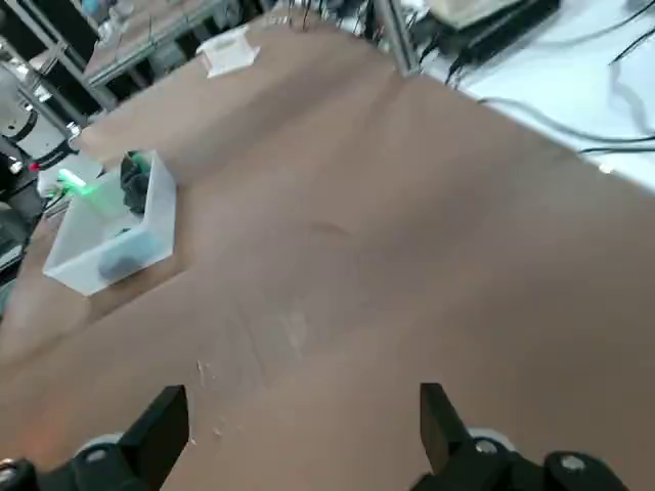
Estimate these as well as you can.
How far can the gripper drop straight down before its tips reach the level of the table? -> 315 millimeters
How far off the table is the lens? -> 451 millimeters
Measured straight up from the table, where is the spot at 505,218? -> 0 millimeters
